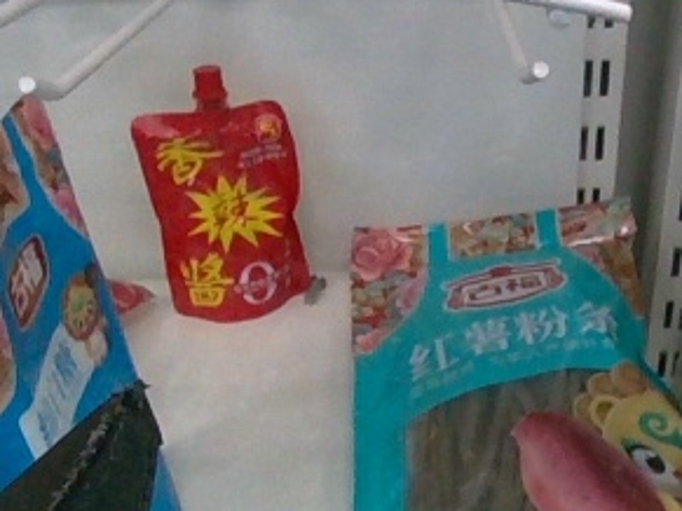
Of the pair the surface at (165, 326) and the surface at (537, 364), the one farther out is the surface at (165, 326).
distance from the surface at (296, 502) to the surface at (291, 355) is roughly 13.1 centimetres
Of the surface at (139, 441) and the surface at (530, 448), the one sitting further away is the surface at (530, 448).
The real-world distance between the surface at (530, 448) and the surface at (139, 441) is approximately 38.2 centimetres.
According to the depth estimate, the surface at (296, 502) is 50.4 centimetres from the camera.
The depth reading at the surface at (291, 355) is 61.6 centimetres.
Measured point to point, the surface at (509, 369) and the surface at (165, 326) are 25.5 centimetres apart.
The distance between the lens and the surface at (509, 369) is 51.1 centimetres.
